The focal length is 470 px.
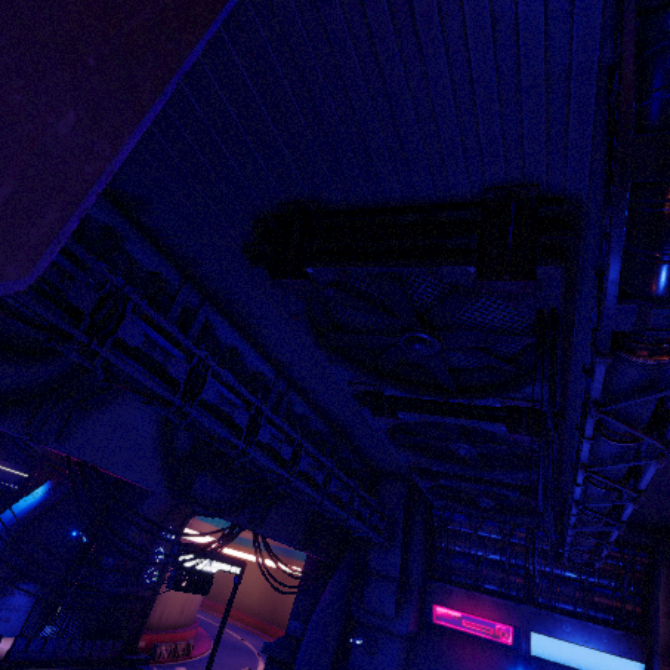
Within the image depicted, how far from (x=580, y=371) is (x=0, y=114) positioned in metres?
11.0

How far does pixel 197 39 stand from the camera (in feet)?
11.0

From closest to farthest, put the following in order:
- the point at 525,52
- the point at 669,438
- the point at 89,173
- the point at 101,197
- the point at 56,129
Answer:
1. the point at 56,129
2. the point at 89,173
3. the point at 525,52
4. the point at 669,438
5. the point at 101,197

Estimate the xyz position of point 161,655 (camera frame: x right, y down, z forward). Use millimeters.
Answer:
(-12107, 22541, 34425)

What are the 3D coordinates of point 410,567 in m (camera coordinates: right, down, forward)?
(3.67, 11.15, 22.98)

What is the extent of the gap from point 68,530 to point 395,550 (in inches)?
888

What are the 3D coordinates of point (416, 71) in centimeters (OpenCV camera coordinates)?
(98, -316, 555)

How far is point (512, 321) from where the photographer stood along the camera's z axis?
8.41 m

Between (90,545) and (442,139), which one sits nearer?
(442,139)

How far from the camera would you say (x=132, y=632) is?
110 ft

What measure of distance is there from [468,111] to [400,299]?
317 cm

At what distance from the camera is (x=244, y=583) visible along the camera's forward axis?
70688 millimetres

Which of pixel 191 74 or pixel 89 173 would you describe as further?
pixel 191 74

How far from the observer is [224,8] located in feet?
11.7

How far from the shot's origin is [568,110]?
5.43 metres

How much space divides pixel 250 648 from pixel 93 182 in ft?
192

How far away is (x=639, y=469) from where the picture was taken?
832 centimetres

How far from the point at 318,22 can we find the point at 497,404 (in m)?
7.96

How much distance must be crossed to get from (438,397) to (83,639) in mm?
29711

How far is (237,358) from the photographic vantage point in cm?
1379

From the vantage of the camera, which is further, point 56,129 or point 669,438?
point 669,438

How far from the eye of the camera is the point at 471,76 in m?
5.41

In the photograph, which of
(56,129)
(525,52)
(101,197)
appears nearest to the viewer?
(56,129)
